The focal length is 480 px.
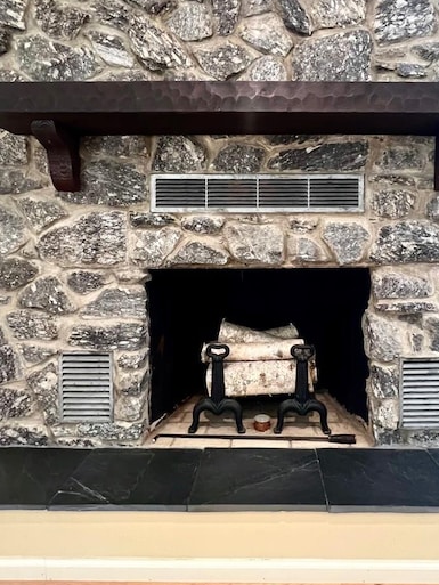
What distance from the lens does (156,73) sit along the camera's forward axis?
1.61 metres

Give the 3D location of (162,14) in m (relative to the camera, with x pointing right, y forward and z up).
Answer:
(-0.19, 1.59, 0.94)

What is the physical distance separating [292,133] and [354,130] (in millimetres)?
207

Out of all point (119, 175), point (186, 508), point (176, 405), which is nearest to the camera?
point (186, 508)

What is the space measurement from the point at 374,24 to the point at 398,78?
0.20 metres

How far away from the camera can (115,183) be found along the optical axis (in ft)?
5.51

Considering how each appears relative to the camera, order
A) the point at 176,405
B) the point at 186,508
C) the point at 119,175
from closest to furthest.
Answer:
the point at 186,508 < the point at 119,175 < the point at 176,405

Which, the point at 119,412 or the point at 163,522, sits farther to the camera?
the point at 119,412

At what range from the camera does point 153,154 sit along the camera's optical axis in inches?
65.2

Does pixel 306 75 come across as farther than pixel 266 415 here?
No

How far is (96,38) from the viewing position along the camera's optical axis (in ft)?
5.31

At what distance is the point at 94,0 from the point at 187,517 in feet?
5.48

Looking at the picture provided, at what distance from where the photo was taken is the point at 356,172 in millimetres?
1592

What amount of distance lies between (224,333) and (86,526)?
2.59ft

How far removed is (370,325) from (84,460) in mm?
1085

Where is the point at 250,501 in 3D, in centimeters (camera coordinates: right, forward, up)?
(9, 141, -60)

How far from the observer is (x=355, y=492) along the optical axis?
142 cm

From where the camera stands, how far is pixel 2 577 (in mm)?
1489

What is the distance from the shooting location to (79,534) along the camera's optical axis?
1469 mm

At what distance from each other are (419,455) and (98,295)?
4.09 ft

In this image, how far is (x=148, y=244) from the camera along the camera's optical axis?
1691 millimetres

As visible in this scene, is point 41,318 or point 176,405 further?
point 176,405

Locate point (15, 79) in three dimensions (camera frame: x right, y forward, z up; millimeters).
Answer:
(-685, 1655, 726)
